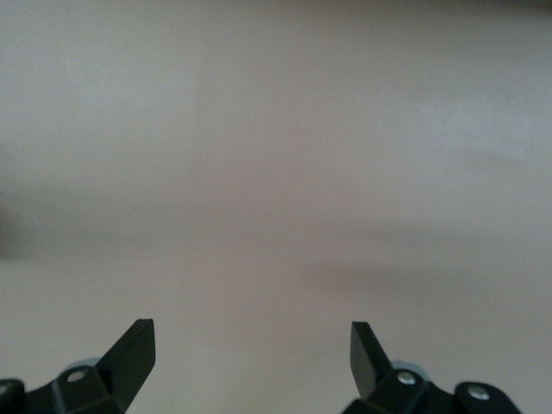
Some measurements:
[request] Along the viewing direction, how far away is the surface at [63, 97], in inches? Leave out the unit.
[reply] 20.3
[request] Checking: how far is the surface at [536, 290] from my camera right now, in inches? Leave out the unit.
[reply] 24.0
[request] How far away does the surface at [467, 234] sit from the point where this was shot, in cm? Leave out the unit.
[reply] 58.3
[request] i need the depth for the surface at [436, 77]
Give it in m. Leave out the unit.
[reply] 0.531
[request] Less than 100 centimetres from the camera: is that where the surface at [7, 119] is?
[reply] yes
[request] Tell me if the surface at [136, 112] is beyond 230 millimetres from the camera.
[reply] yes
